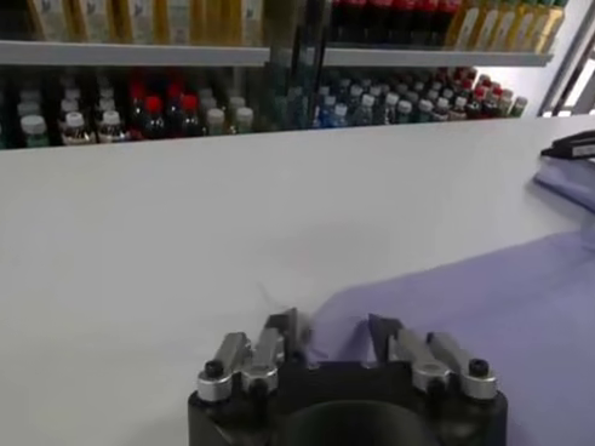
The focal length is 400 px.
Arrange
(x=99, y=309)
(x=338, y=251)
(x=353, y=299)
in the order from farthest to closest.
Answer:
(x=338, y=251), (x=353, y=299), (x=99, y=309)

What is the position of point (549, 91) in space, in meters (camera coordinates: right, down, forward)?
(1.400, -0.729, 2.171)

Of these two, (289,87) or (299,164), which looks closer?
(299,164)

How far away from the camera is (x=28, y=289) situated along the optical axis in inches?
8.92

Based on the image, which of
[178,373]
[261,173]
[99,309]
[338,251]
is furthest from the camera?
[261,173]

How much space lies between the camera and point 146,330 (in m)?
0.217

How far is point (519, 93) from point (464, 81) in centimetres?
95.0

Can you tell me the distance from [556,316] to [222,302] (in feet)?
0.708

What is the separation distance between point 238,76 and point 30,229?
95.6cm

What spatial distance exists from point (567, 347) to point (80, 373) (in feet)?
0.900

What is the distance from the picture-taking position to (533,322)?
249 millimetres

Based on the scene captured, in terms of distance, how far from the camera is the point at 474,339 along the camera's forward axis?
252 millimetres

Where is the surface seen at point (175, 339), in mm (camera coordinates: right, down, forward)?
(-65, 62, 214)

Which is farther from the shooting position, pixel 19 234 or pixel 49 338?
pixel 19 234

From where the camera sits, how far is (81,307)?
0.729 ft

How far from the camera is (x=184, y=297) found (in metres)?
0.237

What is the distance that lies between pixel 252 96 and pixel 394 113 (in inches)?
15.81

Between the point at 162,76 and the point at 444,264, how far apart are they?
883 millimetres

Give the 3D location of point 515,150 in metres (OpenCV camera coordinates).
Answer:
(0.262, -0.087, 0.472)

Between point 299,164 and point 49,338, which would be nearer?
point 49,338

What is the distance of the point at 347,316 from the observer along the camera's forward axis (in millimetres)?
234

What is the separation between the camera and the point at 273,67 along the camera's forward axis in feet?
2.898

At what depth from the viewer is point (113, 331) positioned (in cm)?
21.3
